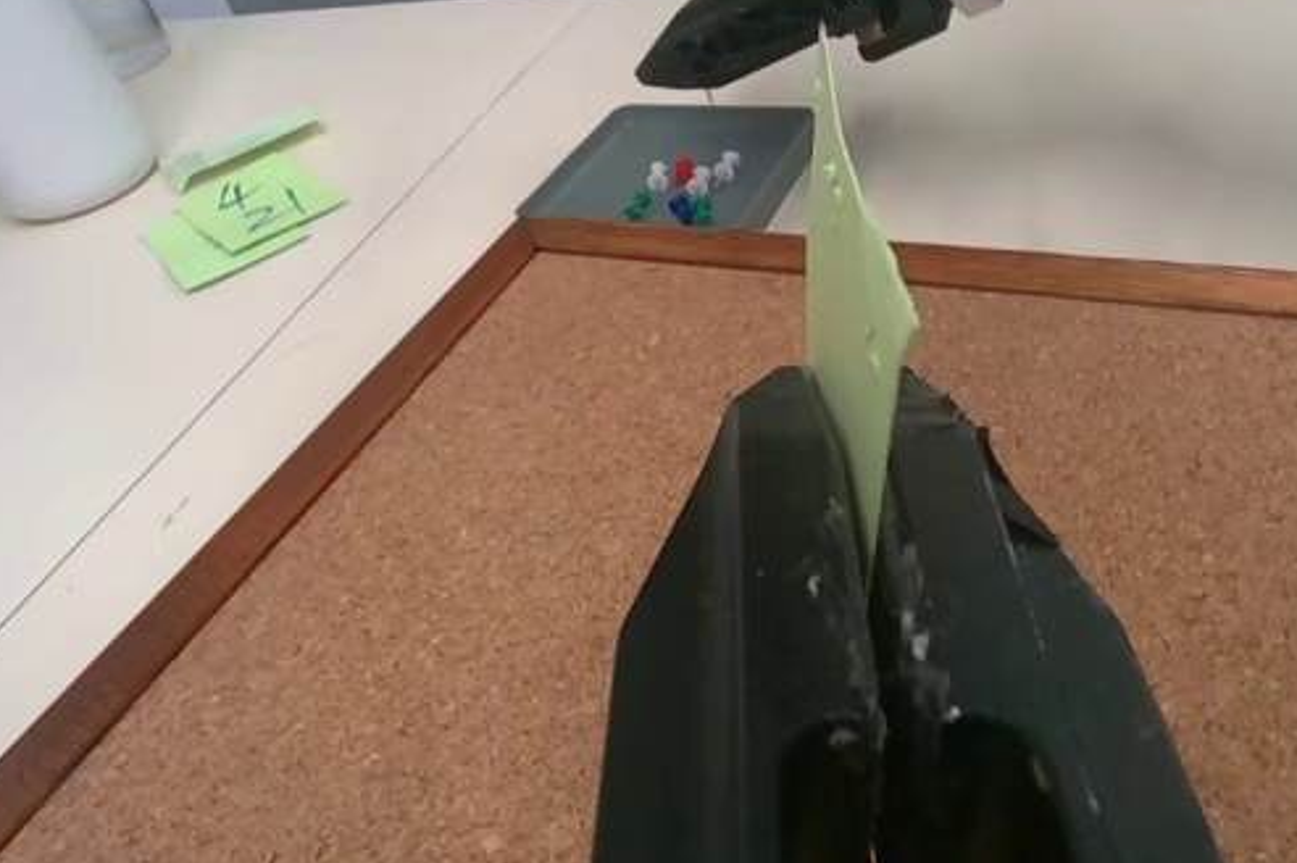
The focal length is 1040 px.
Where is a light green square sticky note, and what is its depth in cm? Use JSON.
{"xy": [274, 196], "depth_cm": 45.9}
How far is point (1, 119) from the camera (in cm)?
45.2
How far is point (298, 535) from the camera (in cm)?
25.7
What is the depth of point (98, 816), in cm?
20.2
